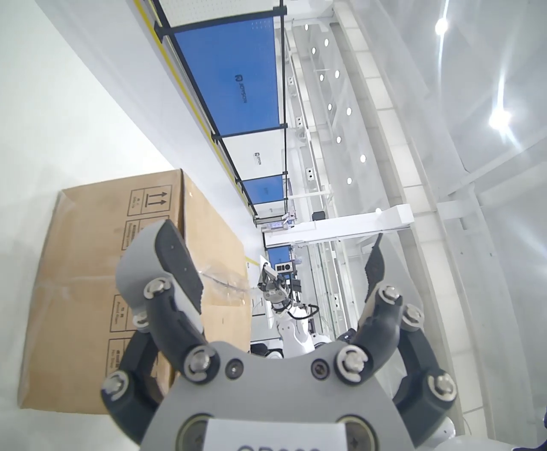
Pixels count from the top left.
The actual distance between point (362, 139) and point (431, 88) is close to 9 ft.
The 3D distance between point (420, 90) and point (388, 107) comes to 4 ft.
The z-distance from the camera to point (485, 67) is 12 ft.
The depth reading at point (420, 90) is 18 ft.
